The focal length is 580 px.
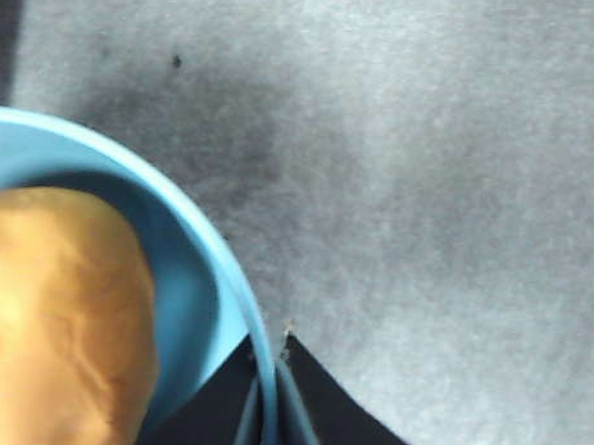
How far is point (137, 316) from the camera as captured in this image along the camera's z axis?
123 millimetres

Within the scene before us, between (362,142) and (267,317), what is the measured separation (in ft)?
0.19

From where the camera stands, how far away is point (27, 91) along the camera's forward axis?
0.19 m

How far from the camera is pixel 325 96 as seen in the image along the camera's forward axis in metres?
0.17

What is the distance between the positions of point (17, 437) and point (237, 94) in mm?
109

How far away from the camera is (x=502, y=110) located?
6.17 inches

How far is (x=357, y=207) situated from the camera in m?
0.17

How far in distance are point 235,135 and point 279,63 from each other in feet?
0.08

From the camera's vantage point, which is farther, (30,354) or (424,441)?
(424,441)

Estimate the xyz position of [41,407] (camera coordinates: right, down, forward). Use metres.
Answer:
(-0.046, 0.034, 0.103)

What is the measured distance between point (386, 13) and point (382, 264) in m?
0.07

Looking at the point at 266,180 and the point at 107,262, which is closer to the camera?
the point at 107,262

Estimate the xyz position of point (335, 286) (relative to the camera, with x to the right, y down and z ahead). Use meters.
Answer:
(0.011, 0.018, 0.166)

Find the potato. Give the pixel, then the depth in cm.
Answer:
(17, 330), 10.5 cm

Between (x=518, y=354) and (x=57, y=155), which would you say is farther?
(x=518, y=354)

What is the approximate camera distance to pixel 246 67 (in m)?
0.17

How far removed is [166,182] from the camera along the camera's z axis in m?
0.10

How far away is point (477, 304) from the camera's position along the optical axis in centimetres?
15.8
